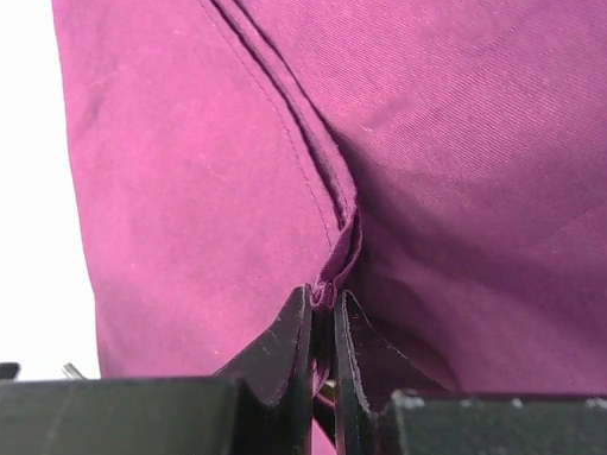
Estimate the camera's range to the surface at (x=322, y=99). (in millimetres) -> 162 mm
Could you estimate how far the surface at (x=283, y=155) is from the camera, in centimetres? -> 17.8 cm
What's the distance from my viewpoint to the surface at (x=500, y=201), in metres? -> 0.125 m
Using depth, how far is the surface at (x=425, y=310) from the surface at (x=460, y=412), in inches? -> 5.1 in
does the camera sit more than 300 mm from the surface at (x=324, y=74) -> No
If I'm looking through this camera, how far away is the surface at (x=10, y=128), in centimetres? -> 50.5 cm
